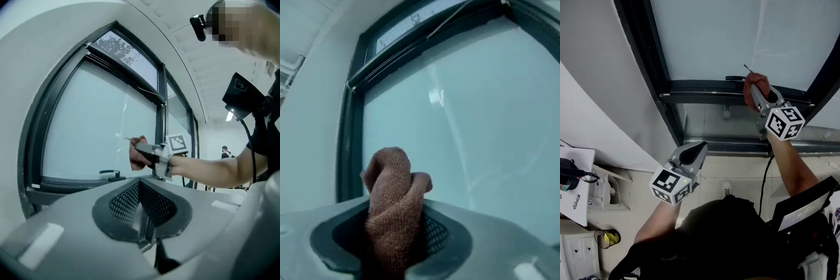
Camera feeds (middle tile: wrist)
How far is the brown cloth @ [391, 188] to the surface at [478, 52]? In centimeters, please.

47.8 cm

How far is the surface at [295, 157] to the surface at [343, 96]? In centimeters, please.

42.8 cm

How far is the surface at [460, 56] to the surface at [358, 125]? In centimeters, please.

53.0 cm

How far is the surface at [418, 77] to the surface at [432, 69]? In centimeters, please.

6.7 cm

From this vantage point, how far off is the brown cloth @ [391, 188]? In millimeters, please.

78 mm

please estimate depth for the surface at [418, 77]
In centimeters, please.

44.0 cm

